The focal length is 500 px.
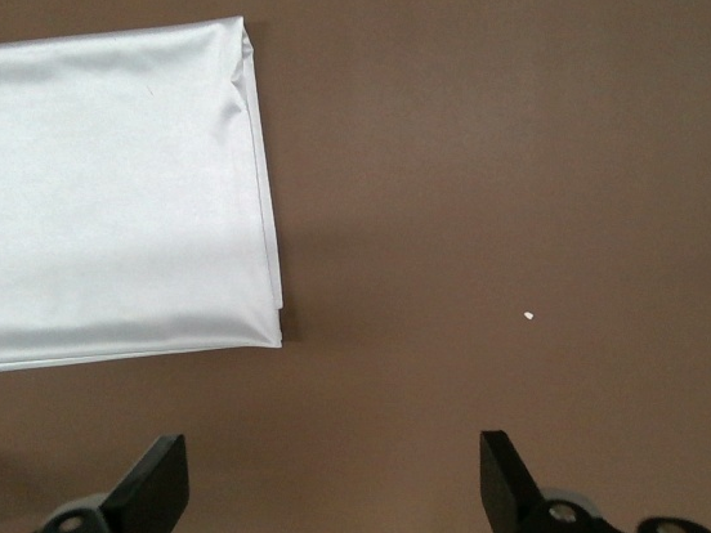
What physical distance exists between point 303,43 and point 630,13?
340mm

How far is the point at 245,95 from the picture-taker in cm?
51.3

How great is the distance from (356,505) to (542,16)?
0.59 m

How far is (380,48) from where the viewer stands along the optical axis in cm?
51.2

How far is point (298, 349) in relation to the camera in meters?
0.57

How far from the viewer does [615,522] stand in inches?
23.58

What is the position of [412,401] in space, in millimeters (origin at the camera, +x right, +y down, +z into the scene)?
(67, 156, 580)

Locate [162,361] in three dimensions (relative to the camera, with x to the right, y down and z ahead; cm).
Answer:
(-22.2, 10.9, 58.1)

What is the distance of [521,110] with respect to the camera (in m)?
0.52

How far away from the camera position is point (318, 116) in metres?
0.53

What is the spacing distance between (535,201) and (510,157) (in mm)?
55

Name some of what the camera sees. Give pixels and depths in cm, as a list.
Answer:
- crumb [530, 316]: 55.7 cm
- white cloth [108, 191]: 54.1 cm

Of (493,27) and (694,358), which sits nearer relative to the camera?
(493,27)

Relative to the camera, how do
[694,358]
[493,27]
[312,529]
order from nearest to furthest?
[493,27]
[694,358]
[312,529]

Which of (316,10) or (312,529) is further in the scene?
(312,529)

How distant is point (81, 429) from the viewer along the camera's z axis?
1.966ft

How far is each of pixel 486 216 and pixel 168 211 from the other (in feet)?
1.13

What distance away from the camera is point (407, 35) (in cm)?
50.9
